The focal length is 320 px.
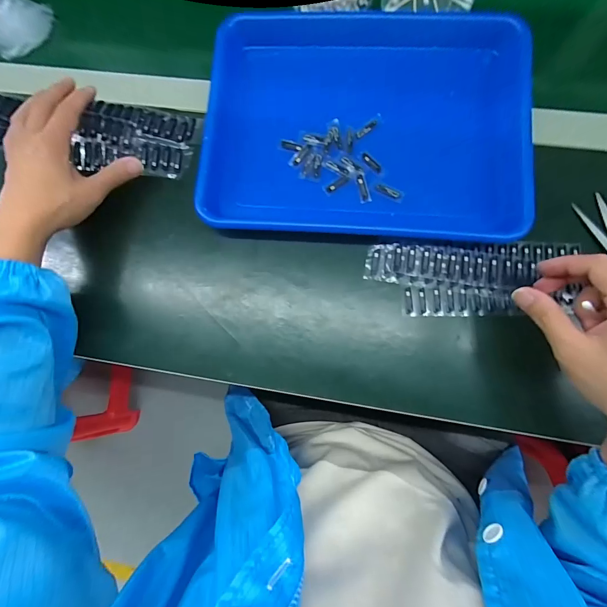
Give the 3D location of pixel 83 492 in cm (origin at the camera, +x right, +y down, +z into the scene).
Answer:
(-74.2, 63.6, 107.0)

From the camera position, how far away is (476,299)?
0.33 meters

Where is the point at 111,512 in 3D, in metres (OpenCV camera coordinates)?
(-0.682, 0.738, 1.124)

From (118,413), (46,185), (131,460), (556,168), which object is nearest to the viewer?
(46,185)

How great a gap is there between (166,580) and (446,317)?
1.078 feet

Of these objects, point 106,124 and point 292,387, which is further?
point 106,124

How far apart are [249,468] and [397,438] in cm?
22.6

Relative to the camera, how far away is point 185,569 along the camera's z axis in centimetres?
25.7

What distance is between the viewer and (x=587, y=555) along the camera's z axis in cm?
26.4

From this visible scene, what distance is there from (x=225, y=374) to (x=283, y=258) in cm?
13.7

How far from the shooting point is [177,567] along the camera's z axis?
0.26 m

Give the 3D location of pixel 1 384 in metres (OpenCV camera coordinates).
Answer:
(-0.246, 0.066, 0.258)

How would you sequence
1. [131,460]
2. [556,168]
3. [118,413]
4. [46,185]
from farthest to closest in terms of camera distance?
[131,460]
[118,413]
[556,168]
[46,185]

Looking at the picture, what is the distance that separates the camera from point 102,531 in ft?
3.60

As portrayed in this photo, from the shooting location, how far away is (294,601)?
0.614 feet

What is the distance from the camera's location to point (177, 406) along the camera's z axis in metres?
1.30

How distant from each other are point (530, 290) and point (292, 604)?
0.927 feet

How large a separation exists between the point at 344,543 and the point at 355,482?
0.260 feet

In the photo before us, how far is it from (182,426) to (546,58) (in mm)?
1549

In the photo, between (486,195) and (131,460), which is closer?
(486,195)

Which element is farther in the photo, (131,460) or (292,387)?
(131,460)

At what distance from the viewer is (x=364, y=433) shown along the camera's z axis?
448 millimetres

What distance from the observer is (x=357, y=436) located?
1.428ft
